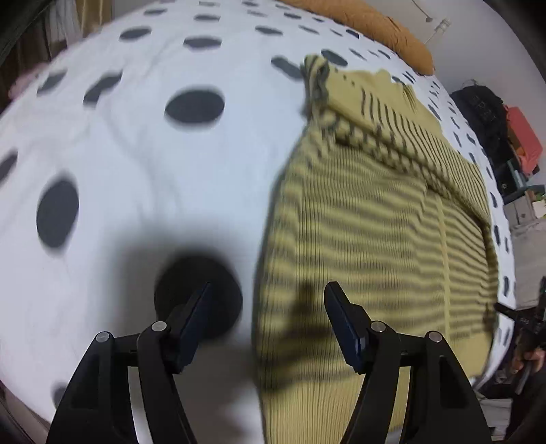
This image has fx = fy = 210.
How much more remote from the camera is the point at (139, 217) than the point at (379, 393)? My estimate is 9.2 cm.
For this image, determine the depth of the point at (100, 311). The camera is 10.2 cm from the point at (100, 311).
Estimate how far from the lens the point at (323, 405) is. I'd estimate 11.6 cm.
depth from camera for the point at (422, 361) 4.6 cm from the camera.
